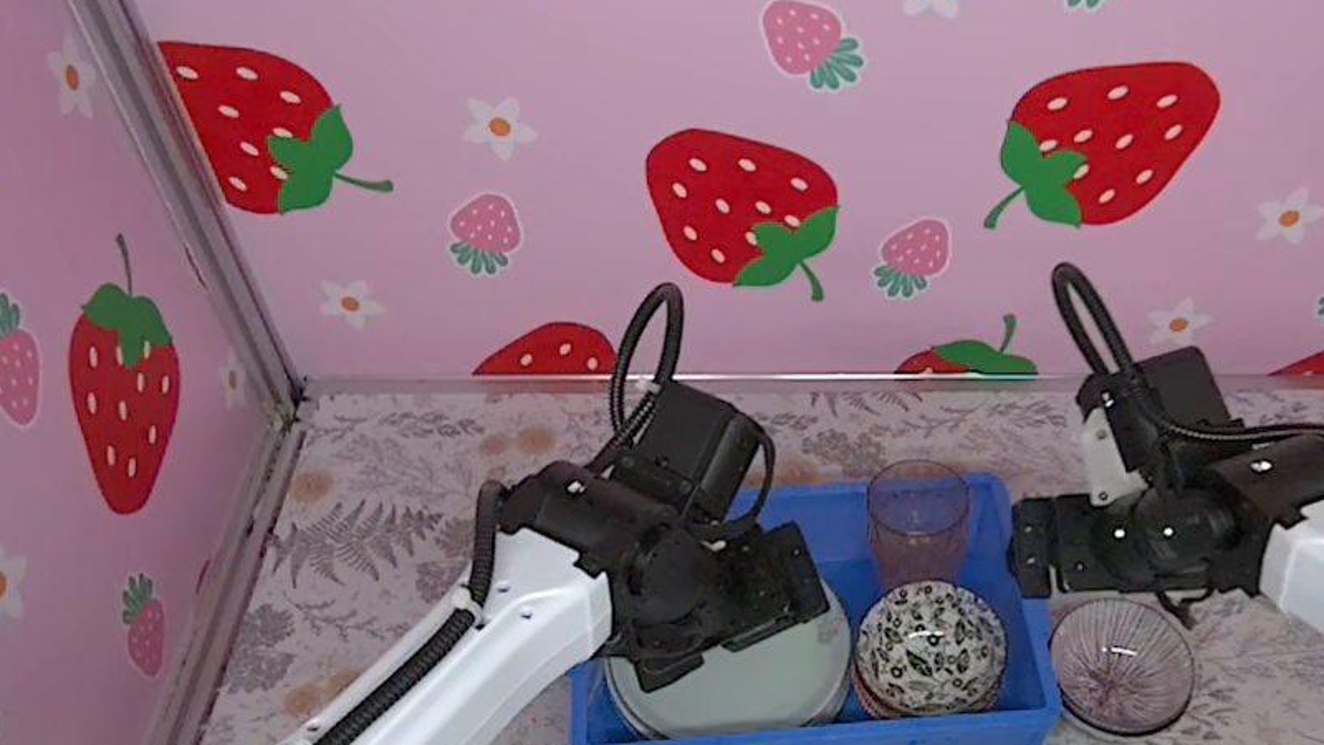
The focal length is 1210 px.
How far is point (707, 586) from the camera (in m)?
0.70
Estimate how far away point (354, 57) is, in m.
1.00
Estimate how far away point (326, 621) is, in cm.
106.4
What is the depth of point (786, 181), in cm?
110.1
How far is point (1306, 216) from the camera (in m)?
1.13
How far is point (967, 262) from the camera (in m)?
1.17
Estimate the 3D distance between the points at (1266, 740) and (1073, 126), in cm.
54.8
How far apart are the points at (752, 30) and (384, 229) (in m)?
0.39
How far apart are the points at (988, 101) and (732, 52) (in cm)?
22.4
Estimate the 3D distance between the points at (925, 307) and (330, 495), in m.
0.61
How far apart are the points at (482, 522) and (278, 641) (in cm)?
58.5
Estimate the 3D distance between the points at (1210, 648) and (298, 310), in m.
0.92
